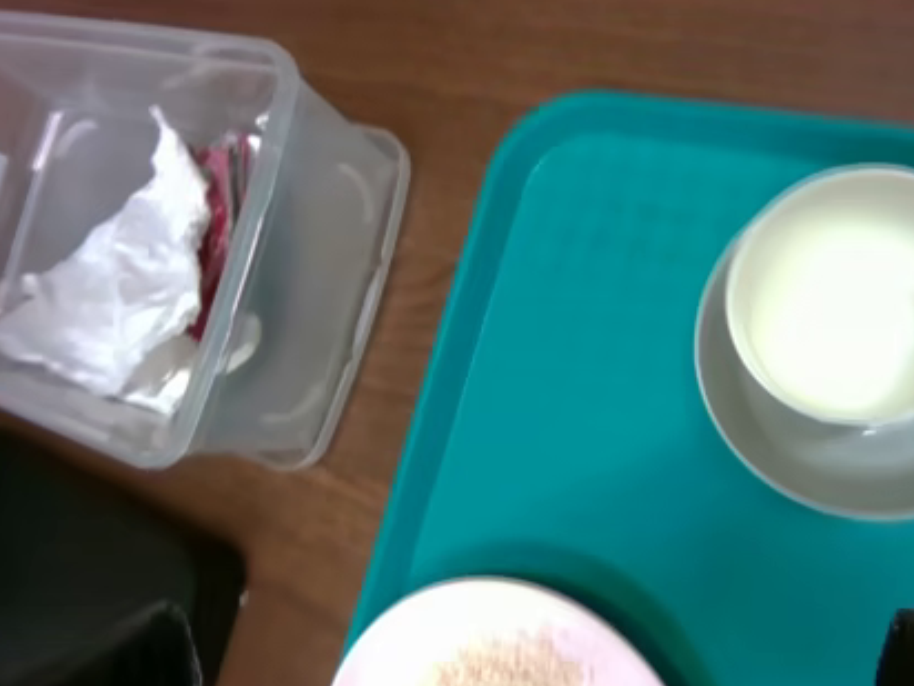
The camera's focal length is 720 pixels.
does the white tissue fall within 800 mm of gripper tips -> yes
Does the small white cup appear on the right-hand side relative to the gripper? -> yes
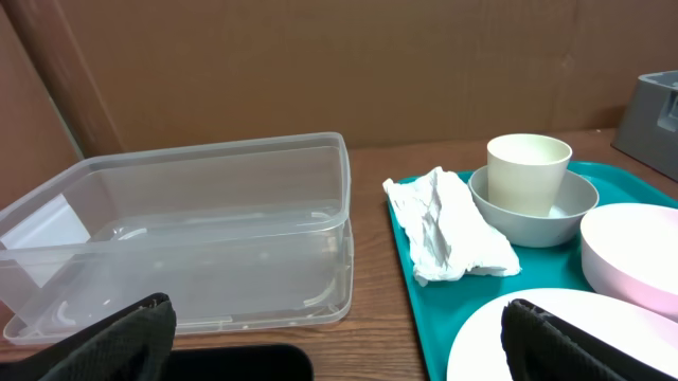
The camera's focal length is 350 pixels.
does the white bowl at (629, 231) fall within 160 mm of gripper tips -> no
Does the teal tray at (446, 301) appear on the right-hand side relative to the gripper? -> yes
